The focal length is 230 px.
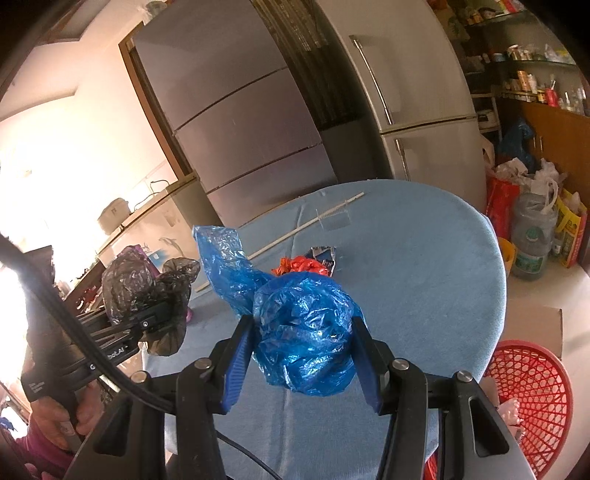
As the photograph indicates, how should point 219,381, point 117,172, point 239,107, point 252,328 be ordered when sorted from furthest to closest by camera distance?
point 117,172 → point 239,107 → point 252,328 → point 219,381

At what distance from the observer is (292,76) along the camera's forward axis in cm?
65.4

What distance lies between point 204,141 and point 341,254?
2.556ft

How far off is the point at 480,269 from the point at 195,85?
1.093 metres

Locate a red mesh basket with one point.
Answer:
(530, 398)

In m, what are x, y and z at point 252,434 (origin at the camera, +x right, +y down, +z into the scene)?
(-0.058, 0.221, 0.217)

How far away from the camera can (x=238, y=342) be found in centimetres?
9.0

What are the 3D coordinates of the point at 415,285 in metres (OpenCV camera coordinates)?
(0.177, 0.042, 0.310)

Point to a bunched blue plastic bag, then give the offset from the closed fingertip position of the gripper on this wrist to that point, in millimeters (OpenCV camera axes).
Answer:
(302,329), offset (1, -5, -31)

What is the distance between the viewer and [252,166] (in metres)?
0.882

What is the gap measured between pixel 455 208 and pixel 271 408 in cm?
51.8

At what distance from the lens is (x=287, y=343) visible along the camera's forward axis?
0.318ft

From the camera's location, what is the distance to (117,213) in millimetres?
1260

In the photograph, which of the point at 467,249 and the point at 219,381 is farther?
the point at 467,249

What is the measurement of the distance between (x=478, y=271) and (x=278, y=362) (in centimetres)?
33.1

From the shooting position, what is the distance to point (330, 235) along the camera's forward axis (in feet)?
1.753

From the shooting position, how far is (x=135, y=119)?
1247 millimetres

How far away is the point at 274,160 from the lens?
865 millimetres

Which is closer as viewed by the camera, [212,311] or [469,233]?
[469,233]
